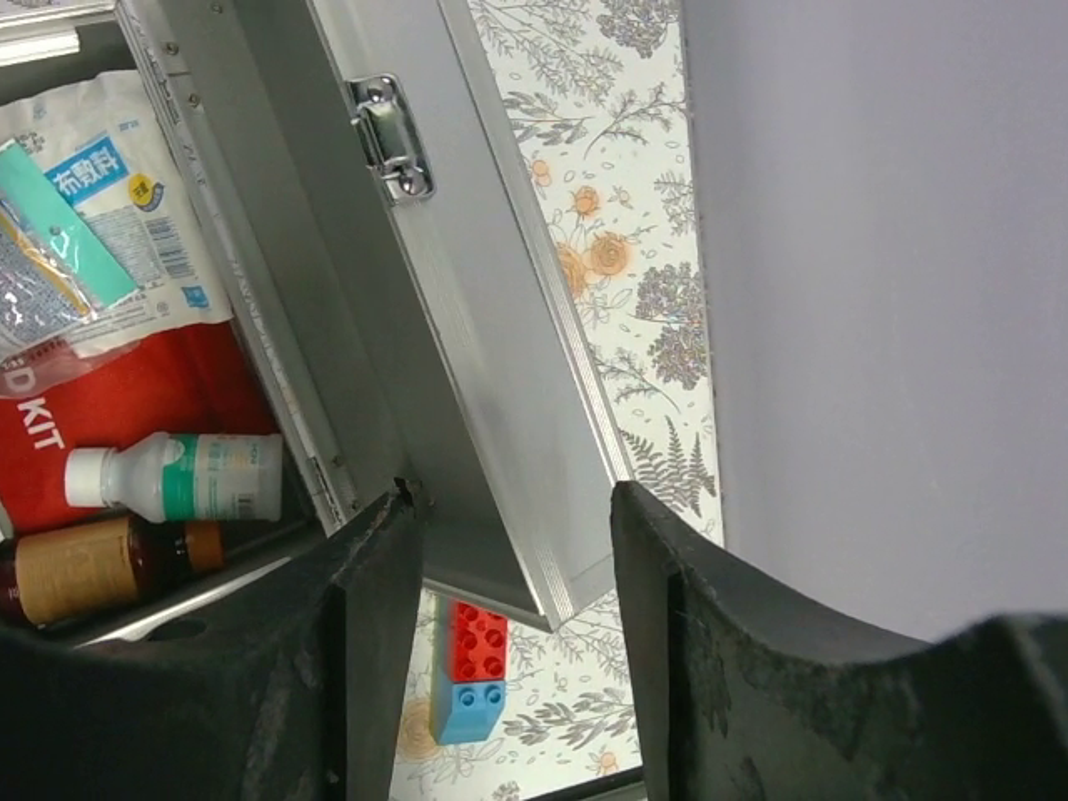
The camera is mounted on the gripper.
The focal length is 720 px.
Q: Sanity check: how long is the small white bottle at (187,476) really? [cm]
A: 10.1 centimetres end to end.
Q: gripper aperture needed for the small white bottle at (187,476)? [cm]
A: Close to 4.2 centimetres.
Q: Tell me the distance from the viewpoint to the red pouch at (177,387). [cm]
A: 38.2 centimetres, roughly.
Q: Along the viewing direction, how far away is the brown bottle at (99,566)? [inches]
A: Roughly 13.6 inches.
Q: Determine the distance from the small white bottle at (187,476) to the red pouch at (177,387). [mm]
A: Just about 57 millimetres.
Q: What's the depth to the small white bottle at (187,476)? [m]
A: Close to 0.352 metres.
